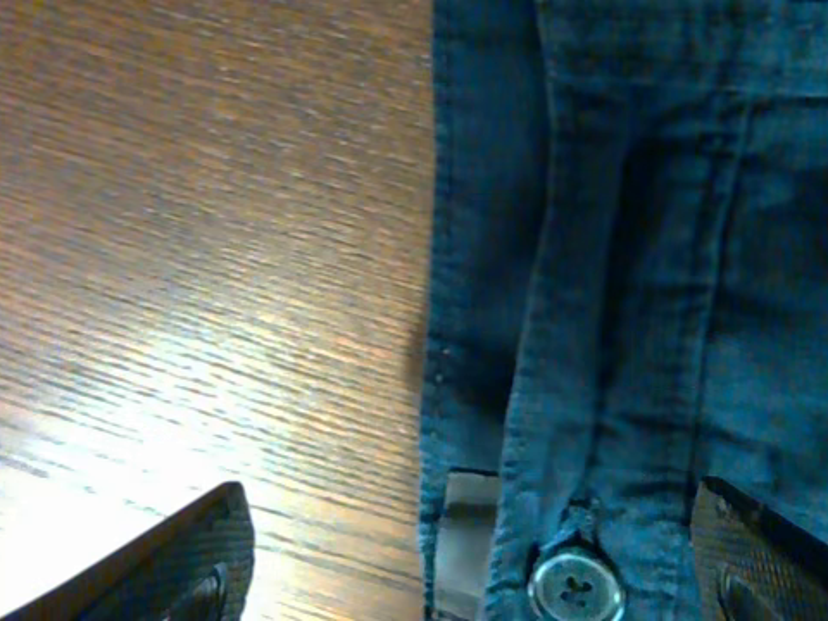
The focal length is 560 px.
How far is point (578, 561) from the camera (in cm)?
11.7
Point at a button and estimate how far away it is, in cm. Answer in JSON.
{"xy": [575, 592], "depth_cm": 12.0}
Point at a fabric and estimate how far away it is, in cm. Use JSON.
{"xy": [728, 294], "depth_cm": 10.4}
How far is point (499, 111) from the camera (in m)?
0.10
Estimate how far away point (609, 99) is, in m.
0.10
